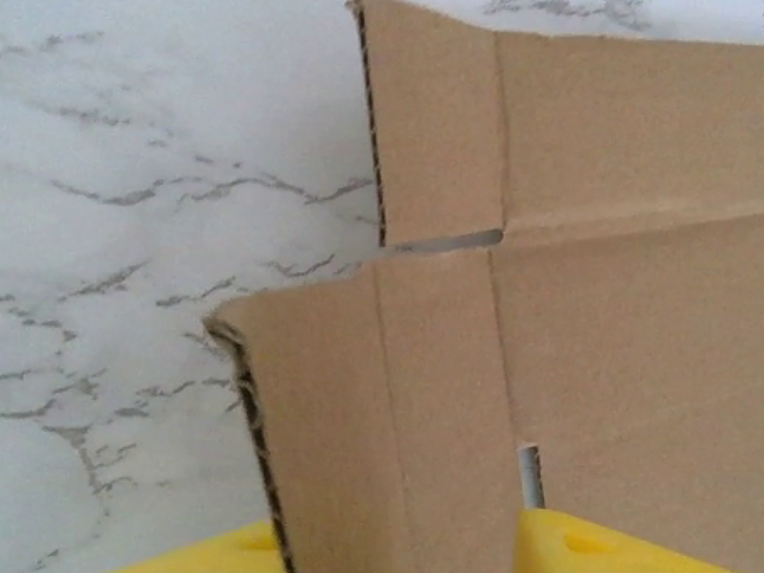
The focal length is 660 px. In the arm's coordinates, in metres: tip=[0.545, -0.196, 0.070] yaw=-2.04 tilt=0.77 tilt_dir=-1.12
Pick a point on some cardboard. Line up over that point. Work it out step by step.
Cardboard: at (711, 315)
Spot straight below the gripper: (306, 490)
Offset right in the picture ≈ 0.121 m
Offset up in the picture ≈ 0.044 m
Picture right, in the arm's axes = (cos(yaw), sin(yaw)) = (cos(-2.04), sin(-2.04)) = (-0.452, -0.892)
Picture up, in the arm's axes = (-sin(yaw), cos(yaw)) = (0.892, -0.452)
Move = offset right × picture right + offset up × picture up = 0.121 × (-0.452, -0.892) + 0.044 × (0.892, -0.452) = (-0.015, -0.128) m
Target = tip + move = (0.545, -0.196) + (-0.015, -0.128) = (0.530, -0.324) m
Distance to move = √((-0.015)² + (-0.128)²) = 0.129 m
Lined up before the move (within 0.02 m)? 0.129 ≥ 0.02, so no
